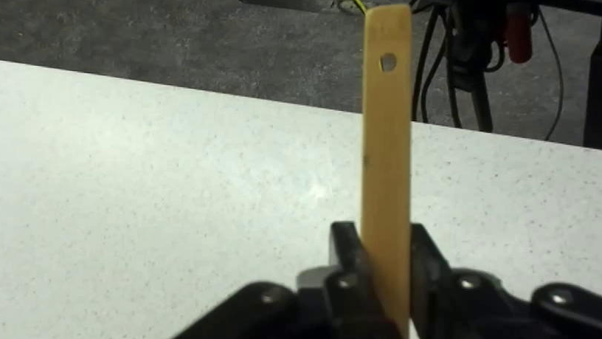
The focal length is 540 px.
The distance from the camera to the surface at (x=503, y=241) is 0.290 m.
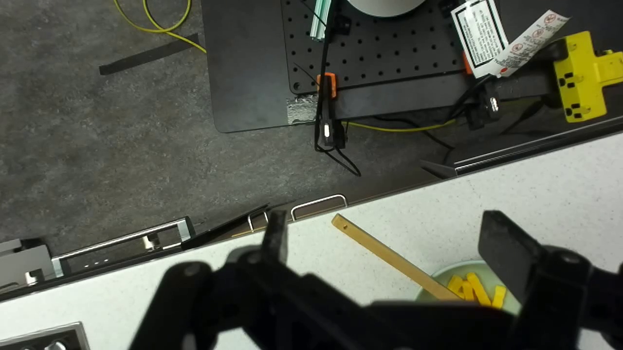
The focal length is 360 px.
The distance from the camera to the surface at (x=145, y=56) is 1.610 m.
